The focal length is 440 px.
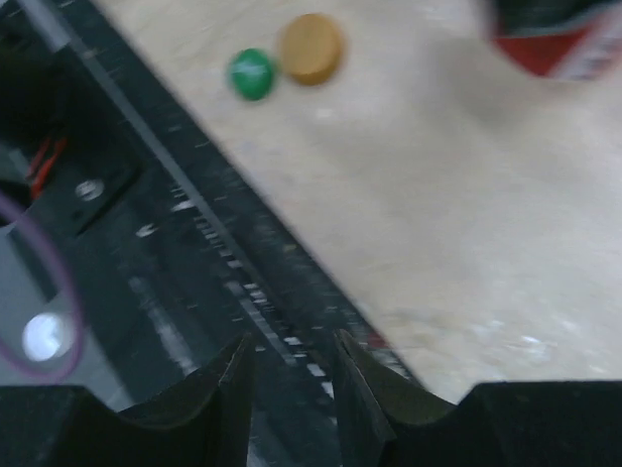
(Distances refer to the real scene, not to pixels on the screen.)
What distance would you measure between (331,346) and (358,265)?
47mm

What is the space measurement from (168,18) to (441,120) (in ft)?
0.67

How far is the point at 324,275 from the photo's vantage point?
0.817 feet

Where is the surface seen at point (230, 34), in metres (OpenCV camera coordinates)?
(-0.053, -0.131, 0.287)

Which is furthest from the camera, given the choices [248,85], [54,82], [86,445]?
[54,82]

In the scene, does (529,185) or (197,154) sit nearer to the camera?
(529,185)

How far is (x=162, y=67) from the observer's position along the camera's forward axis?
302 mm

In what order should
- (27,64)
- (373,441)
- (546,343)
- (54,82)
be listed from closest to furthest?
(373,441), (546,343), (27,64), (54,82)

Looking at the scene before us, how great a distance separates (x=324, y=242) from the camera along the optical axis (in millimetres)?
252

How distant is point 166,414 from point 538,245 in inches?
7.95

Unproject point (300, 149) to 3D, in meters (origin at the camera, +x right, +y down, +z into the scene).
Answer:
(-0.006, -0.050, 0.263)

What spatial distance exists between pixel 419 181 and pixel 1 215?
12.05 inches

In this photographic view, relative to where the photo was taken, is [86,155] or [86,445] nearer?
[86,445]

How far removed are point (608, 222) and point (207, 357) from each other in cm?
22.4

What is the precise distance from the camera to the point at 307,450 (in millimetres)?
233

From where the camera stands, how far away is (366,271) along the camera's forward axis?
0.796 feet

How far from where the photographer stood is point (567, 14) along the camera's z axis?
0.12m

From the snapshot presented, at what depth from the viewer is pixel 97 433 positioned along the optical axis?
1.40 inches

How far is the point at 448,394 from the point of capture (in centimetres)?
22.2

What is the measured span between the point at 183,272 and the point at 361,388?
0.669ft

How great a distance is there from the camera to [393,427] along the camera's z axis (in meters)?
0.06

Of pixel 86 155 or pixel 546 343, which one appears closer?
pixel 546 343

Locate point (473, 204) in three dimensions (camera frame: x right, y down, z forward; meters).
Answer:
(0.084, -0.015, 0.230)
